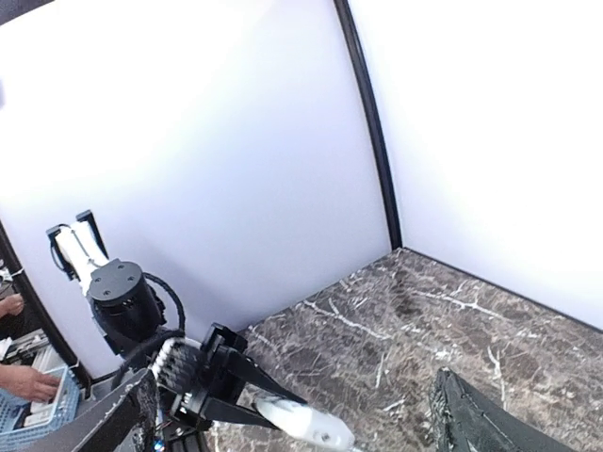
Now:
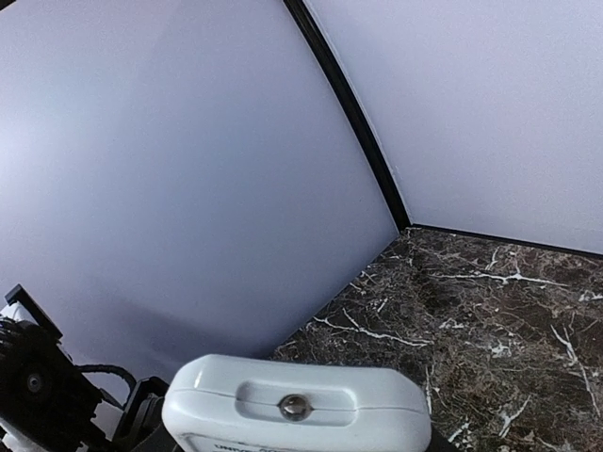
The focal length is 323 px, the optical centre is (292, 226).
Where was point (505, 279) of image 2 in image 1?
[463, 305]
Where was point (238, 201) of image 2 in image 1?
[268, 191]
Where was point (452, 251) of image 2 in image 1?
[429, 275]
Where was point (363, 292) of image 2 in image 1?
[348, 289]
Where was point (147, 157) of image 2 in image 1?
[206, 138]
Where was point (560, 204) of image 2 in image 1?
[522, 257]
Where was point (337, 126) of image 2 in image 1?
[362, 151]
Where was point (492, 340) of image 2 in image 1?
[439, 346]
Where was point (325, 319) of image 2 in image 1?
[313, 303]
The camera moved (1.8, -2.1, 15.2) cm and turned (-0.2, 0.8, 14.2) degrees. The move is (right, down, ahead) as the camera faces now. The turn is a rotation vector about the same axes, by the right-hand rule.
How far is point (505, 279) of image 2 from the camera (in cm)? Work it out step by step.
Same point in image 1: (463, 305)
Lens distortion: too large to triangulate
Depth: about 49.7 cm
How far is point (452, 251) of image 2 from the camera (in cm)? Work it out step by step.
Same point in image 1: (429, 275)
Lens distortion: too large to triangulate
Depth: about 64.1 cm
